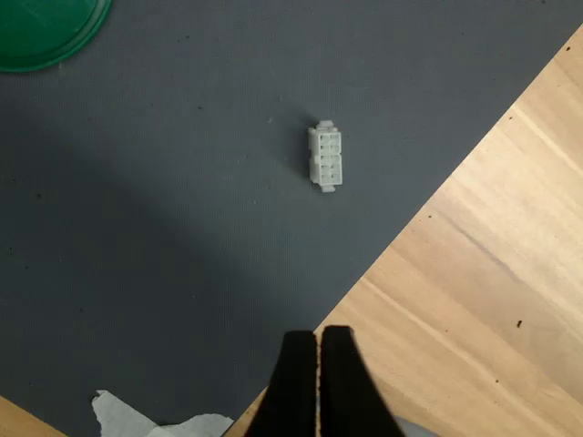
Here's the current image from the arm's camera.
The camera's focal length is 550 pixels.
<question>After turning the printed photo 180 degrees, which side of the green lid seen at x=43, y=32 is the white terminal seen at x=324, y=136 on, left or right?</question>
<answer>left</answer>
<question>Seen from the camera, is the motion right or left when the hand shifts sideways from where the green lid seen at x=43, y=32 is to where the white terminal seen at x=324, y=136 is?</question>
<answer>right</answer>
<question>If this image were a map with north pointing down, which of the green lid seen at x=43, y=32 or the white terminal seen at x=324, y=136 would lie further north?</question>
<answer>the white terminal</answer>
